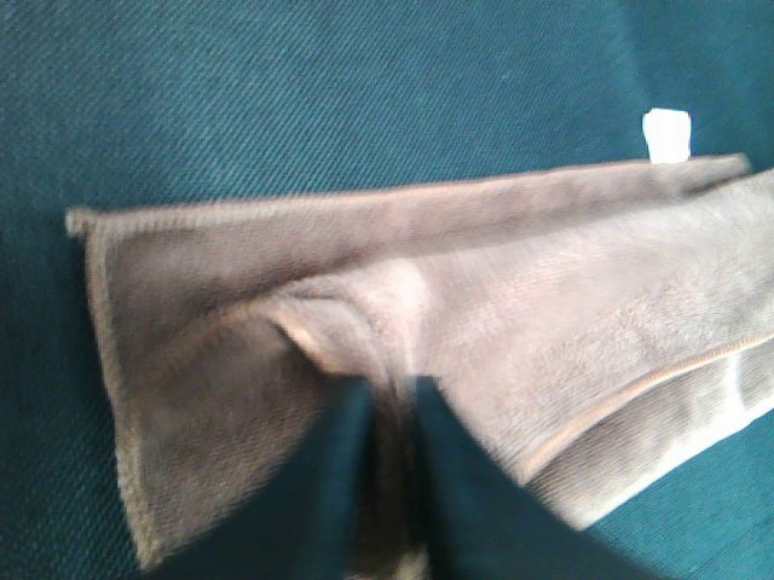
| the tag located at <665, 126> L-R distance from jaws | Right 14.9 centimetres |
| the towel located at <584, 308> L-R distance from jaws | Right 7.9 centimetres |
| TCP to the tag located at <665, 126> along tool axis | 21.4 centimetres |
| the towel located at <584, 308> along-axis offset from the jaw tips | 10.7 centimetres |
